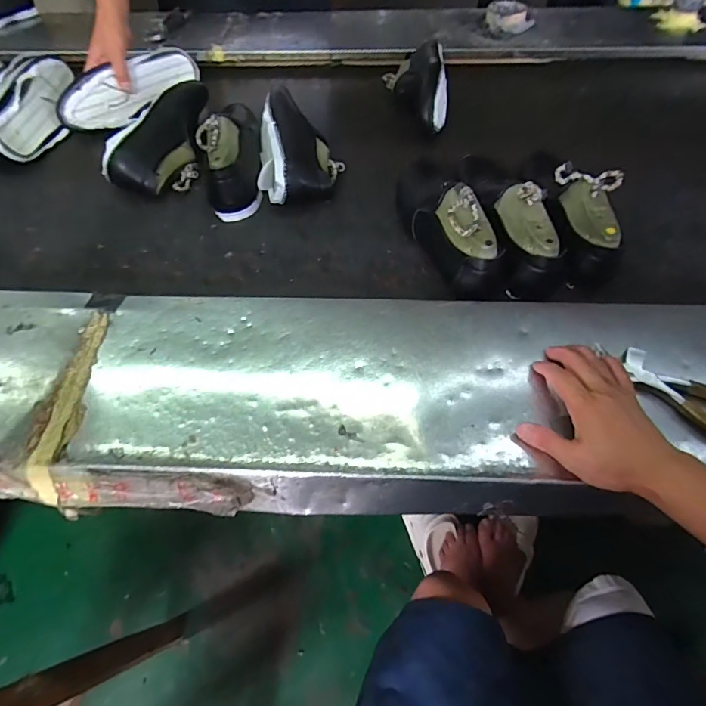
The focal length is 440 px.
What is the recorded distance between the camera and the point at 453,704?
45.9 cm

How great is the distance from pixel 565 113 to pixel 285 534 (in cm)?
110.3

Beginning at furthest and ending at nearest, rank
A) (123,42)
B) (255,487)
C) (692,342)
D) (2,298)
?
1. (123,42)
2. (2,298)
3. (692,342)
4. (255,487)

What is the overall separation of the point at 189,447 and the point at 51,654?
0.868 meters

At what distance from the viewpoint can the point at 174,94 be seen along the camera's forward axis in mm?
774

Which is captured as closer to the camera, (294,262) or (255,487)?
(255,487)

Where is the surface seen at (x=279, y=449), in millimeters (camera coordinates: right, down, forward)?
(-76, 100, 453)

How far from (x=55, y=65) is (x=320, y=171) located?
0.627 m

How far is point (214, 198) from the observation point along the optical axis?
2.251 ft

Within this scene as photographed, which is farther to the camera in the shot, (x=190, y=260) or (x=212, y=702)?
(x=212, y=702)

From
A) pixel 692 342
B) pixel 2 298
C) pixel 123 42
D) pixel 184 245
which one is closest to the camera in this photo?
pixel 692 342

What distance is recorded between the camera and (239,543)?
1.067 m

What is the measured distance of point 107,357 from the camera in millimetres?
519

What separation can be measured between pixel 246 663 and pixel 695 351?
3.293 ft

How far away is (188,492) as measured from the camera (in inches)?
17.60

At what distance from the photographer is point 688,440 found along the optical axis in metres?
0.447

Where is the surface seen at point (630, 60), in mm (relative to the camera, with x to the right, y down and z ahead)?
(635, -667, 998)

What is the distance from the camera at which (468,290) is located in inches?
22.51

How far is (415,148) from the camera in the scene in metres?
0.832

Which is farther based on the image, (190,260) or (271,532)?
(271,532)

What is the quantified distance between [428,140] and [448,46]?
0.338 m

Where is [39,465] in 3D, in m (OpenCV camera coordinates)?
(-0.323, 0.116, 0.450)

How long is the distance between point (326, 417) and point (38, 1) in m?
1.766
